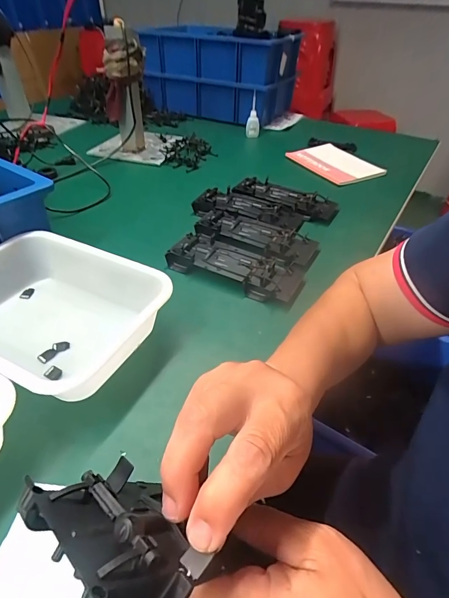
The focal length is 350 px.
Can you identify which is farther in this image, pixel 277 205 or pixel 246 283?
pixel 277 205

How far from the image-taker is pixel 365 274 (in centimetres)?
35.3

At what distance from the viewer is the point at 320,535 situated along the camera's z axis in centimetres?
17.8

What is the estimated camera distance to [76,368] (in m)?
0.383

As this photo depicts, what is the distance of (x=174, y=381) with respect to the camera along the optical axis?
1.246 ft

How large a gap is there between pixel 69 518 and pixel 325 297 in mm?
286

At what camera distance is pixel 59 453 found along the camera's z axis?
1.042 ft

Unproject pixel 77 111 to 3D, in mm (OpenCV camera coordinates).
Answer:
(-481, -614, 1159)

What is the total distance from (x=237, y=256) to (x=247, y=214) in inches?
5.05

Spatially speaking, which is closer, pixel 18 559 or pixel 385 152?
pixel 18 559

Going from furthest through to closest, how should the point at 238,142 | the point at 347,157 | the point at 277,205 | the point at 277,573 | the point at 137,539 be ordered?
the point at 238,142 → the point at 347,157 → the point at 277,205 → the point at 277,573 → the point at 137,539

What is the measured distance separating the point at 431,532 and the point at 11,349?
43.5 cm

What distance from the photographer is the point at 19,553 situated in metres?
0.254

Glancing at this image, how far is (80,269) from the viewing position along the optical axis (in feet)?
1.545

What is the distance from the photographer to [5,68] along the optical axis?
88.4 cm

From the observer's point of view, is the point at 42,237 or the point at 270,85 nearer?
the point at 42,237

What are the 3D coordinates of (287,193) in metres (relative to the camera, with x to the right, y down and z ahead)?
(0.123, -0.204, 0.685)

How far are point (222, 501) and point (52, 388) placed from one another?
28.6 centimetres

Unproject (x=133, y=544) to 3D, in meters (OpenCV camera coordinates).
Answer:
(-0.034, 0.092, 0.133)

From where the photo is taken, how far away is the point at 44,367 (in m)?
0.388

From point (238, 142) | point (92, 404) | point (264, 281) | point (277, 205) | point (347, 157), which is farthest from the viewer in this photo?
point (238, 142)

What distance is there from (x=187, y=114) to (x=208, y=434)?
1.199 metres

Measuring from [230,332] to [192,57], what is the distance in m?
0.950
